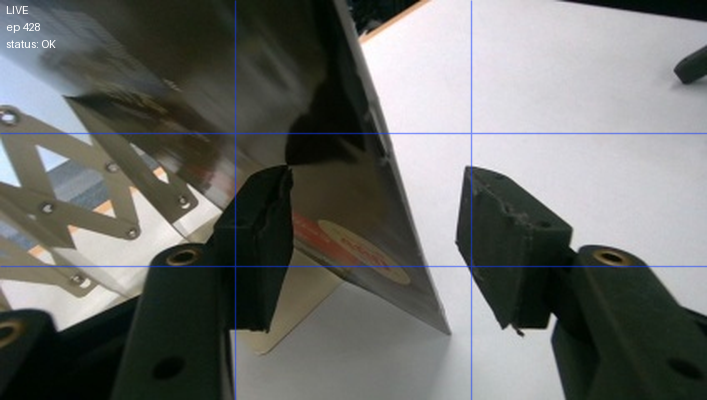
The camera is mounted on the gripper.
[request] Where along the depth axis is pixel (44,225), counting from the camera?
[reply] 23.4 centimetres
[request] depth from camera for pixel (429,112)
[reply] 37.1 centimetres
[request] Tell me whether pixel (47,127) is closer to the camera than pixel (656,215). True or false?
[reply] True
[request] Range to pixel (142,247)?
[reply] 31.9 centimetres
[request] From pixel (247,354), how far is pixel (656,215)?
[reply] 30.0 centimetres
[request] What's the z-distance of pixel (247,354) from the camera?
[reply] 24.2 centimetres
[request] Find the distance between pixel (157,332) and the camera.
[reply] 5.4 centimetres
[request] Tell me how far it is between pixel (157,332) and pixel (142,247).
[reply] 30.9 centimetres
